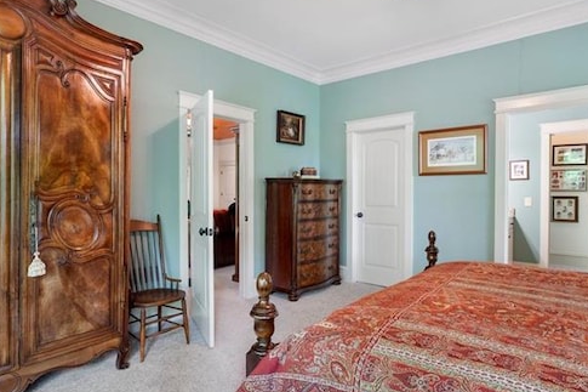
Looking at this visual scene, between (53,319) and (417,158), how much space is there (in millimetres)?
3691

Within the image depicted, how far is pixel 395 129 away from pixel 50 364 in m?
3.93

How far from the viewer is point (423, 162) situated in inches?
160

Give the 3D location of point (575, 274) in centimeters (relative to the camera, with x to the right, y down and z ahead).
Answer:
(160, 45, 213)

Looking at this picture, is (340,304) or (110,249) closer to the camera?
(110,249)

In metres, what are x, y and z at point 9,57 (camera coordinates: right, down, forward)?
(-1.47, -0.71, 1.76)

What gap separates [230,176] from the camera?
8077mm

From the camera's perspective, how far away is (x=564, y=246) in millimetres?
5488

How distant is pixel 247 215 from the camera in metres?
3.96

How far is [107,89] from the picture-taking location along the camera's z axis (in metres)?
2.19

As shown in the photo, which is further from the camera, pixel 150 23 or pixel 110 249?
pixel 150 23

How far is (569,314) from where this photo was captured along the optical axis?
1.41 m

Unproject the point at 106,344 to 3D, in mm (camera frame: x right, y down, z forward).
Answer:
(-1190, 935, 2168)

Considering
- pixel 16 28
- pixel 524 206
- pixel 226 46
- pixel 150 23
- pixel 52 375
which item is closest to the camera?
pixel 16 28

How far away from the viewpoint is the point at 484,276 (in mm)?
2051

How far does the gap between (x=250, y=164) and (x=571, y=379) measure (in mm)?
3375

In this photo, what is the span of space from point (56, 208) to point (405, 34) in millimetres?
3457

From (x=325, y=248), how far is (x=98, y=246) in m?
2.66

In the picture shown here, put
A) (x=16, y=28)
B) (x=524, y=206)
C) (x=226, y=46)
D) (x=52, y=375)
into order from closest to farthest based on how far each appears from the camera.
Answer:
(x=16, y=28)
(x=52, y=375)
(x=226, y=46)
(x=524, y=206)

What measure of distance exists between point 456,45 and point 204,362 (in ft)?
12.5

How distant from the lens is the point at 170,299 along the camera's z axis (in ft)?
8.33

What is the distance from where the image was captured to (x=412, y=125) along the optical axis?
4.13 metres
